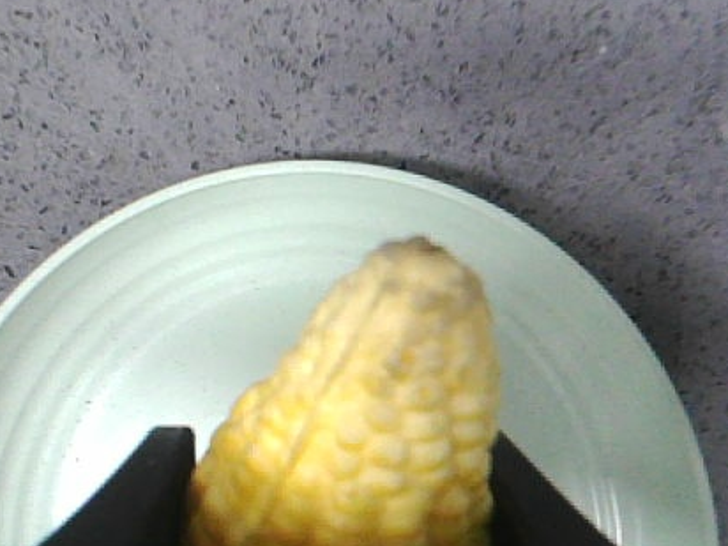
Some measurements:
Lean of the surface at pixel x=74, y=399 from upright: 74°
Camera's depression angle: 83°
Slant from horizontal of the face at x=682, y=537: 26°
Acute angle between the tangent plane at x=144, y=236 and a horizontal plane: 38°
